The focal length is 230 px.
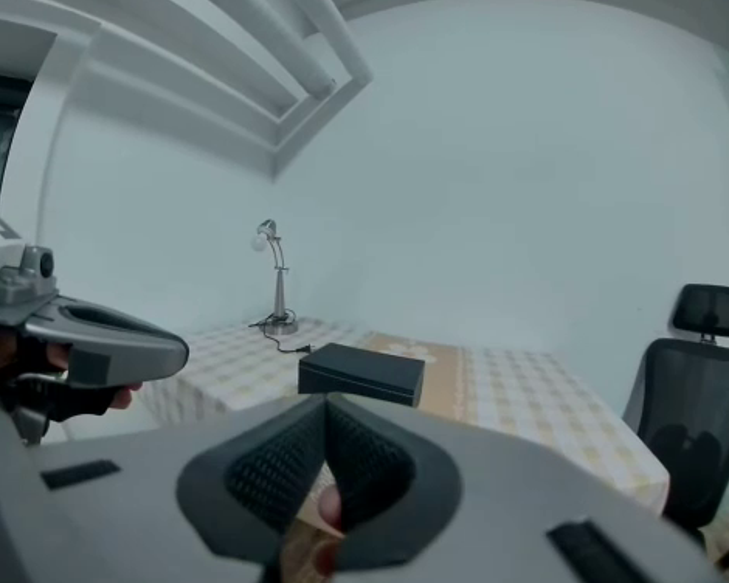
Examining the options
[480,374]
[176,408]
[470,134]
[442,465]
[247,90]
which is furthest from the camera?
[247,90]

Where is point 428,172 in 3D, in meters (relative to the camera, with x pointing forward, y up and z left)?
(0.816, 0.438, -0.252)

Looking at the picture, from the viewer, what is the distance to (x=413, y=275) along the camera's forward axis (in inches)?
34.34

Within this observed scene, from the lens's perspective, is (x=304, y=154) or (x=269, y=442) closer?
(x=269, y=442)

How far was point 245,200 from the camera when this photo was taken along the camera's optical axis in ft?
3.030

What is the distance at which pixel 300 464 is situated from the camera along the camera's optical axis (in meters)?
0.075

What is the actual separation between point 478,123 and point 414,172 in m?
0.315

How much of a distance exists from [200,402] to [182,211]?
0.676m

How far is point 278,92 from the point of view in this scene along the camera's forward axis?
2.941 ft

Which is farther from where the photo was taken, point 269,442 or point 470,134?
point 470,134

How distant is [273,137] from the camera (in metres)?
1.023

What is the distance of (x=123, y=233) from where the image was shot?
1.577 ft

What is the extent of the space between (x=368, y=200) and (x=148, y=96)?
0.941m

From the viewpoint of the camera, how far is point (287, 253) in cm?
105.9

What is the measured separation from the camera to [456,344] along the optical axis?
83.6cm

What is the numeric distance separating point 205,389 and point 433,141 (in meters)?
1.062

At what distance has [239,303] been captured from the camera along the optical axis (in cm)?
94.0

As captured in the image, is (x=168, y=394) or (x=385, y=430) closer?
(x=385, y=430)

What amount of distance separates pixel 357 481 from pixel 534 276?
2.904ft

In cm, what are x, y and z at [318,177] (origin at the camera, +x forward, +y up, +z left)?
(97.0, 51.8, 19.6)

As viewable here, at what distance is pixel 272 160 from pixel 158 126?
0.585 metres

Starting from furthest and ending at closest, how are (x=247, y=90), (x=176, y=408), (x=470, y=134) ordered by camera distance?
(x=247, y=90) > (x=470, y=134) > (x=176, y=408)

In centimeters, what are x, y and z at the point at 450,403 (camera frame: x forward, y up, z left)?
(45.2, -22.8, -17.9)
